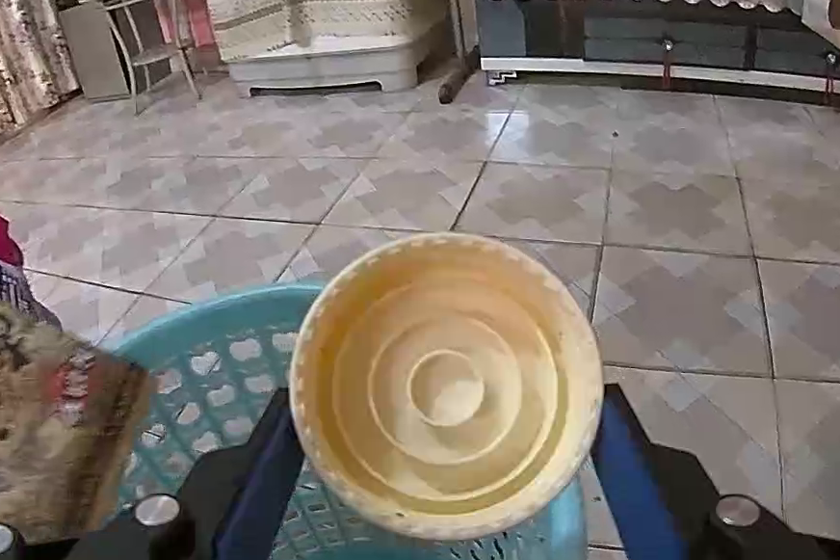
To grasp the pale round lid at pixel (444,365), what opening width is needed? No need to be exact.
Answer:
approximately 6 centimeters
